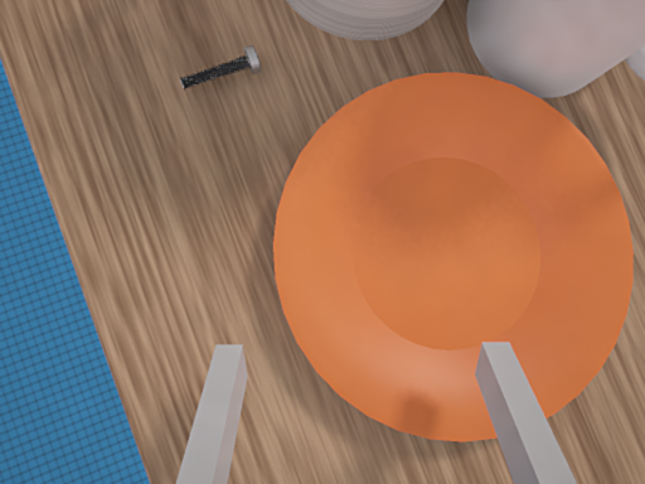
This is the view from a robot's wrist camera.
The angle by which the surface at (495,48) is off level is 90 degrees.
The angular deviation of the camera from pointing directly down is 8 degrees.
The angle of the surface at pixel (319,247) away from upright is 71 degrees.
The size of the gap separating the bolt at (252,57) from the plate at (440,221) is 39 millimetres.
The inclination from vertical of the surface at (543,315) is 62 degrees.
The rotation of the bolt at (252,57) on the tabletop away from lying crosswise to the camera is 22 degrees.
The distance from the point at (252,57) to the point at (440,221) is 106 millimetres.
